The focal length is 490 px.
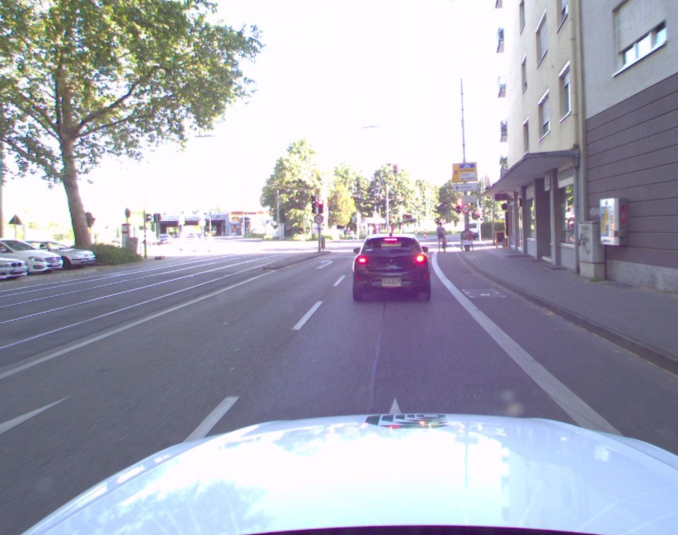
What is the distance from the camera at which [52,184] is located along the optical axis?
24.9m

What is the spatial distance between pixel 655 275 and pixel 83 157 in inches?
1241

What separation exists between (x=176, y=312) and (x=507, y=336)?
21.1ft

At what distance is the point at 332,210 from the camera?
252 ft

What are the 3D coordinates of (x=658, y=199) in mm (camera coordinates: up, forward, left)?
(1283, 8624, -6146)

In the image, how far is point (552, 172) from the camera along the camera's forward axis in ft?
49.8

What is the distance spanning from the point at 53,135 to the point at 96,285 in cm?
2025

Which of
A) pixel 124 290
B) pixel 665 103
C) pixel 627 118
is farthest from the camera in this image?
pixel 124 290

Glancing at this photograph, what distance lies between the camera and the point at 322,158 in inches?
2947

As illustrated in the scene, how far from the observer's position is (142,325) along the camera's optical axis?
865 cm

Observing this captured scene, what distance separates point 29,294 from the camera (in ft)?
47.4

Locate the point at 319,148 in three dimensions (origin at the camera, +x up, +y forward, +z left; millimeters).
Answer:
(17709, 73258, 2579)

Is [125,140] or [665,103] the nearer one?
[665,103]

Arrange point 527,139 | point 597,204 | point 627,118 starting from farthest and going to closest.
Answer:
point 527,139, point 597,204, point 627,118

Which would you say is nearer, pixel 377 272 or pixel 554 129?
pixel 377 272

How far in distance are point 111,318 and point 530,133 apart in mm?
16528

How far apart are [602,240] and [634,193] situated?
1.47m

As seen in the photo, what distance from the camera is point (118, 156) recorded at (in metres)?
34.3

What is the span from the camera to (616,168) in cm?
1013

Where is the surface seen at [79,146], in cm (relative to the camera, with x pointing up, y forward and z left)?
(720, 3072, 1508)

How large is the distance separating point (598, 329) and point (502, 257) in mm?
14292

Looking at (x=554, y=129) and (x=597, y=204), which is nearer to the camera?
(x=597, y=204)

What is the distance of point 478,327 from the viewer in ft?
24.5
